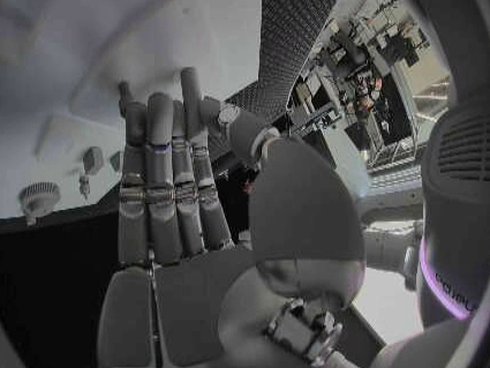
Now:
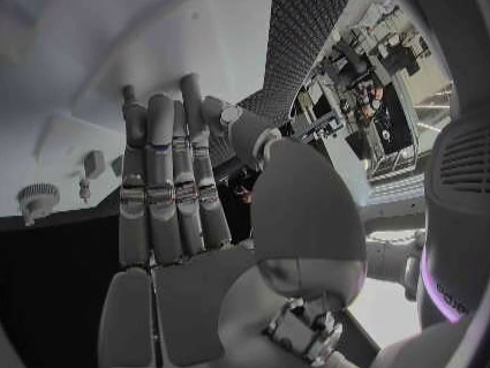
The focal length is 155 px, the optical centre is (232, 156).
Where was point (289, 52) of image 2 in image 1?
[284, 43]
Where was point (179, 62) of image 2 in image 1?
[172, 57]
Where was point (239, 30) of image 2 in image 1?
[231, 23]
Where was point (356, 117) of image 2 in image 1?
[355, 108]
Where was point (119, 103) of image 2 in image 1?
[116, 100]
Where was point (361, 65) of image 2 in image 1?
[359, 56]
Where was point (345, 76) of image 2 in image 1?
[343, 67]
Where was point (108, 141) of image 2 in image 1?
[107, 137]
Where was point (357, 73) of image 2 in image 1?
[356, 64]
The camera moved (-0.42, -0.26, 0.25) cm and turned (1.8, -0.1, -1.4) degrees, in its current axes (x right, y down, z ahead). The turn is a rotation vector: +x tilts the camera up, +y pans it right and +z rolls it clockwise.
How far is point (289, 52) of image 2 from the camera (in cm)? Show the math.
Match in image 1: (284, 43)
Lens distortion: too large to triangulate
Depth by eye ~ 17.5 cm
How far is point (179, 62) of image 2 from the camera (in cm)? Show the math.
Match in image 1: (172, 57)
Lens distortion: too large to triangulate
Depth by eye ~ 10.2 cm
